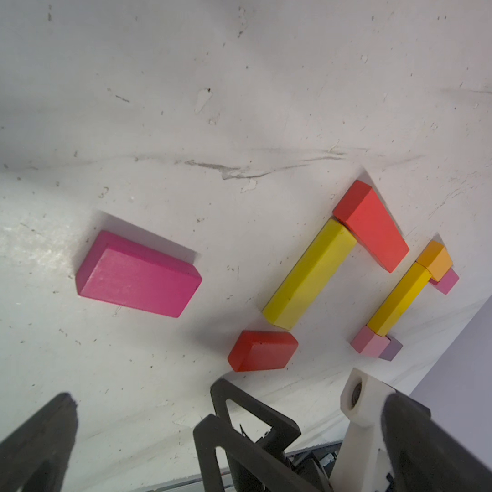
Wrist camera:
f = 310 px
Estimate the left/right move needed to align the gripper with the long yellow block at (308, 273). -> Right 6 centimetres
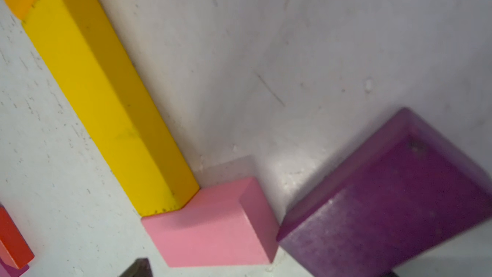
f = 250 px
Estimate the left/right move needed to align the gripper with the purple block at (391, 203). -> Right 4 centimetres
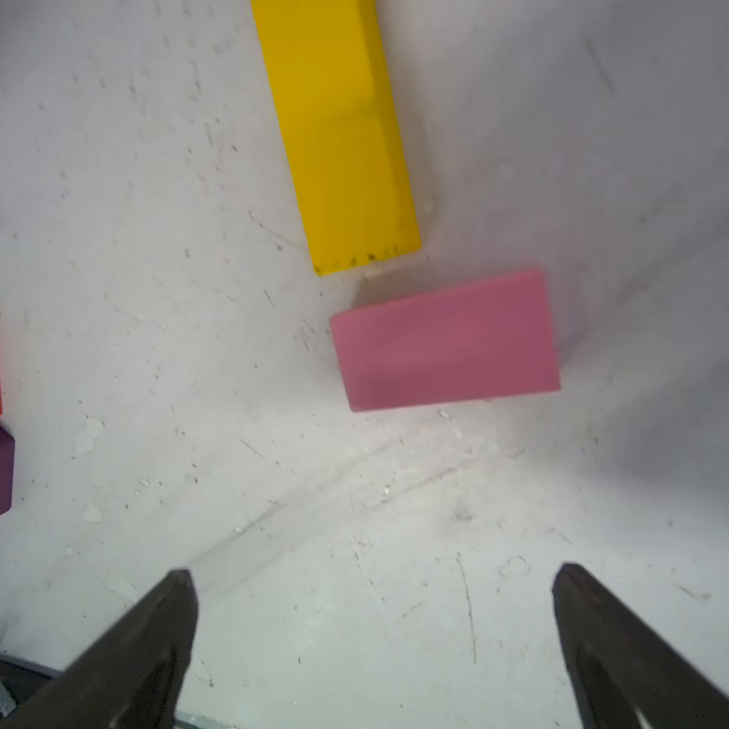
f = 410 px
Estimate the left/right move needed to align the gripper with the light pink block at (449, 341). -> Right 2 centimetres
